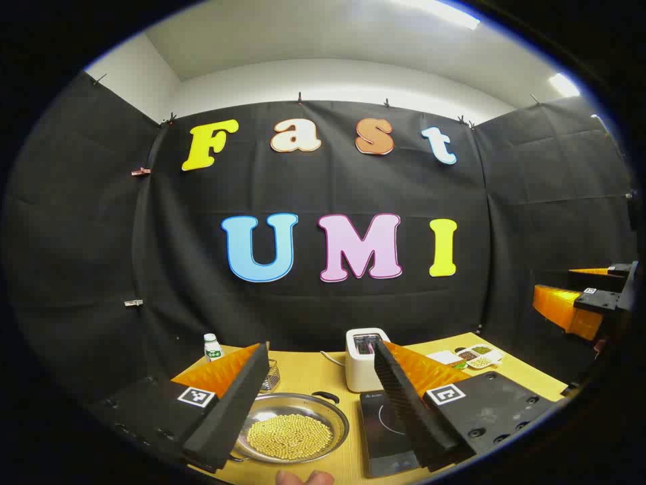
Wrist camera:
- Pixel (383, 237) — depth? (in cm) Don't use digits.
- Ninety-one centimetres
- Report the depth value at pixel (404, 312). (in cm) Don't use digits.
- Eighty-nine centimetres
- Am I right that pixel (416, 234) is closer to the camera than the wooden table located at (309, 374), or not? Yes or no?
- No
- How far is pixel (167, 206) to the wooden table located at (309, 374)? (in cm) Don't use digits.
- One hundred seven centimetres
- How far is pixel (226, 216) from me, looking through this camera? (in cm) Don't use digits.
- Eighty-nine centimetres
